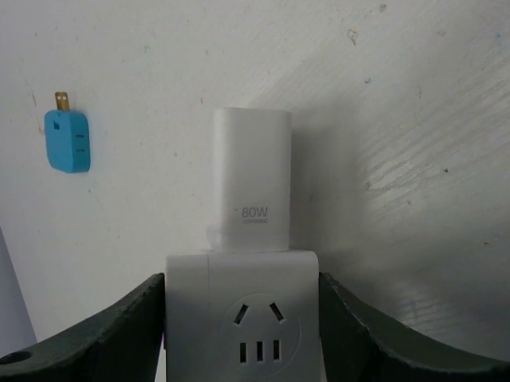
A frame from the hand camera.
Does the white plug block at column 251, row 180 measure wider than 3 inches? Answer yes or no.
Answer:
No
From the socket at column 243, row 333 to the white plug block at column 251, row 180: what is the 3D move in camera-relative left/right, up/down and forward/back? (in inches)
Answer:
0.1 inches right, 2.2 inches up, 0.4 inches forward
